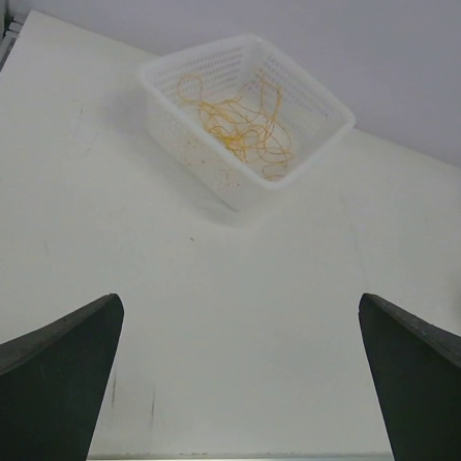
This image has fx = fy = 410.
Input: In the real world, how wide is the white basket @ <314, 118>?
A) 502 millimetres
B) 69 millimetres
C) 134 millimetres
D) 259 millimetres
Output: D) 259 millimetres
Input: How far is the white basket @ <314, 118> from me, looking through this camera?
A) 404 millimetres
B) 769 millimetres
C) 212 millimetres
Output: B) 769 millimetres
